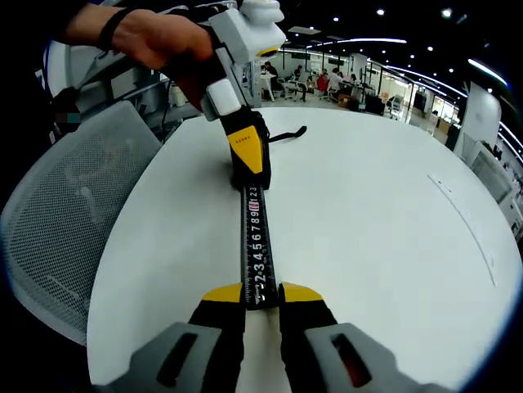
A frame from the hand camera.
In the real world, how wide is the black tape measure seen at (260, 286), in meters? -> 0.023
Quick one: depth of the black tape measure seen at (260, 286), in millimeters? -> 111
